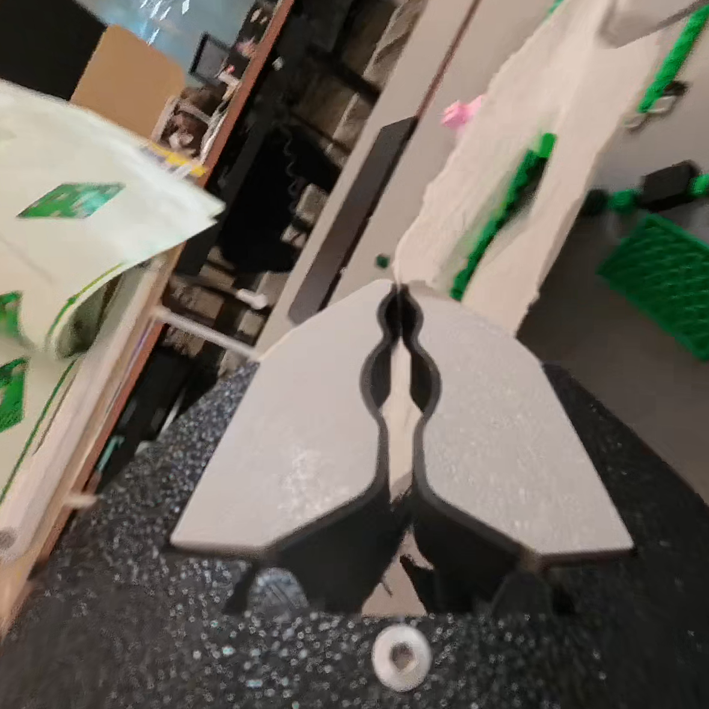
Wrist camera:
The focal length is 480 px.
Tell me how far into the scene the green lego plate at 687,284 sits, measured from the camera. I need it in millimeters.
167
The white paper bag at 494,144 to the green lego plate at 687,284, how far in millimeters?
95
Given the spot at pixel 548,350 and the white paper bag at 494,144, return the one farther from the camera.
spot at pixel 548,350
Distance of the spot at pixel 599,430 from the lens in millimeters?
79
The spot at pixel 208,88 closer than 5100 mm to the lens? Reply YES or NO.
YES
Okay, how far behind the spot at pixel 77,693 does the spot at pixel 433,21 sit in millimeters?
489
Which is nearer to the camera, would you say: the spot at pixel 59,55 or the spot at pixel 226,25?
spot at pixel 59,55
